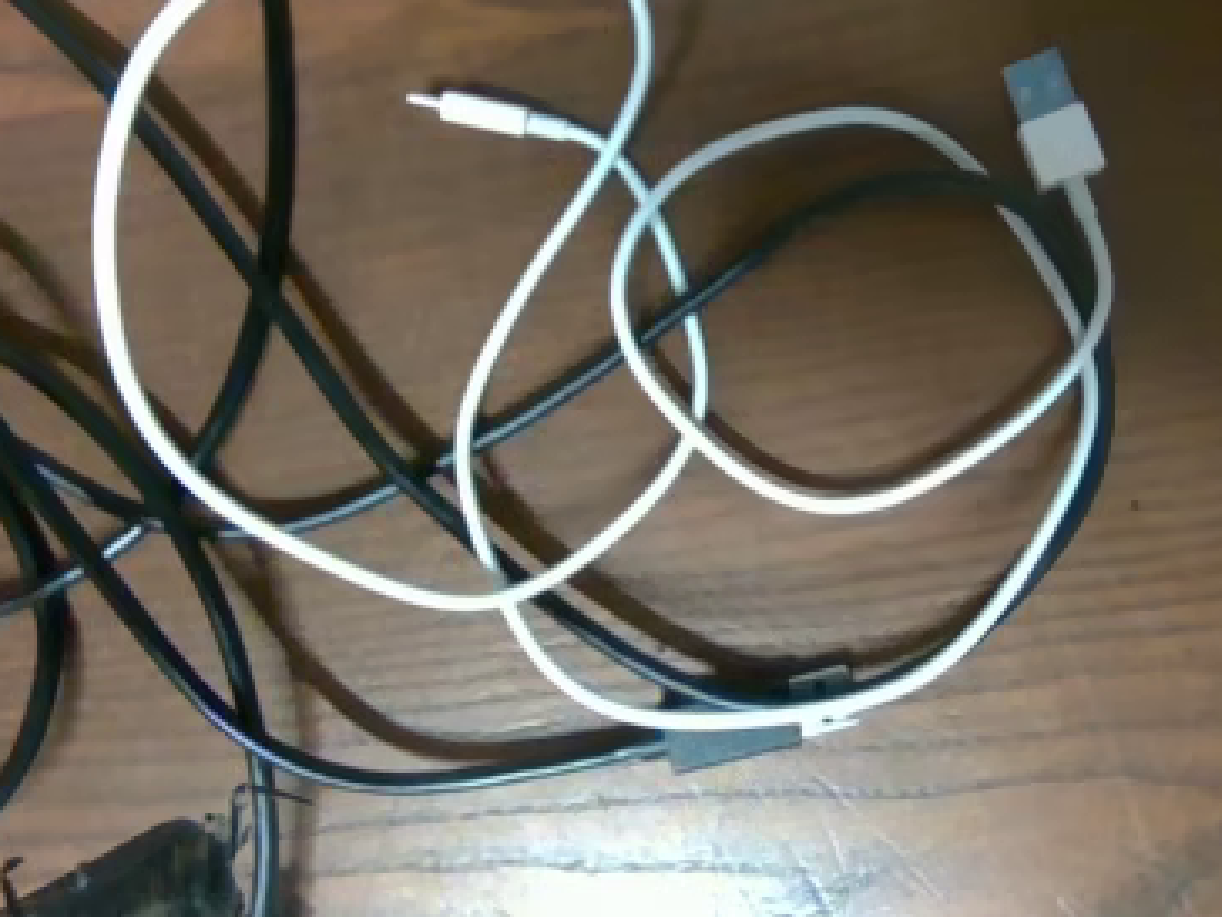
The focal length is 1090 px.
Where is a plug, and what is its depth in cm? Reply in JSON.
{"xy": [1055, 132], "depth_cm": 21.4}
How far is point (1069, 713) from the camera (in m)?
0.223
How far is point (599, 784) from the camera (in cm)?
22.6
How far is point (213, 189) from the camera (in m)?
0.224
